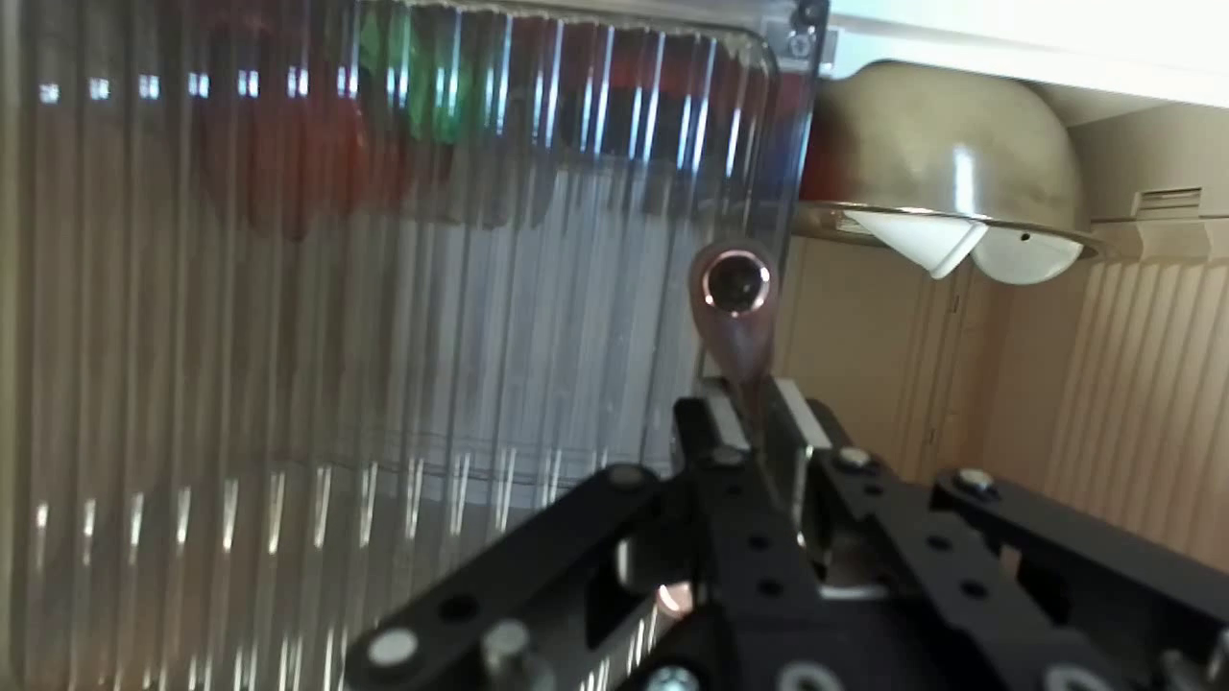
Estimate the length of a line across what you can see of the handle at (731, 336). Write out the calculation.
Real size ~ 1.8 cm
Edges: (699, 334), (773, 340)
Size in the image = sqrt((773 - 699)**2 + (340 - 334)**2) = 74 px
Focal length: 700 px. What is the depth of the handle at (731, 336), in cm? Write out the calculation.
Depth = focal length * real size / size in the image = 700 * 1.8 / 74 = 17.0 cm
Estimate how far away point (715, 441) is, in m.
0.142
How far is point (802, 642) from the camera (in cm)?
7.8
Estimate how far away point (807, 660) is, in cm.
7.5
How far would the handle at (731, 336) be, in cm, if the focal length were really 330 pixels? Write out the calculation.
Depth = focal length * real size / size in the image = 330 * 1.8 / 74 = 8.0 cm
